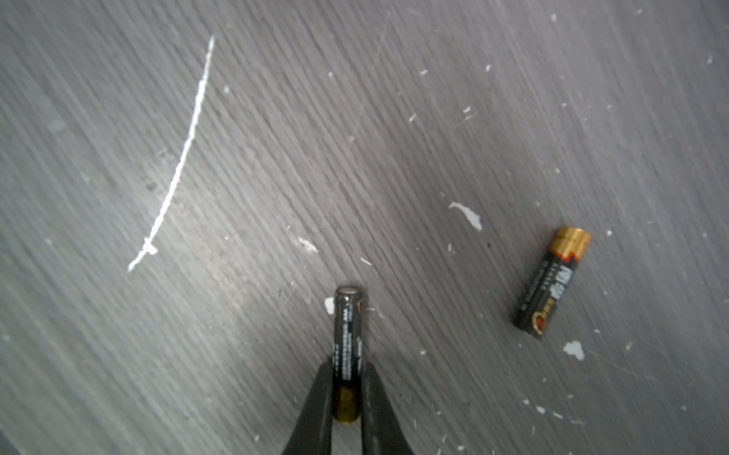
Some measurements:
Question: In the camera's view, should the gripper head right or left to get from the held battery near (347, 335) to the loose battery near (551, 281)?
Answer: Right

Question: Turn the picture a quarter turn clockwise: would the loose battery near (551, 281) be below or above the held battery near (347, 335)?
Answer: Below

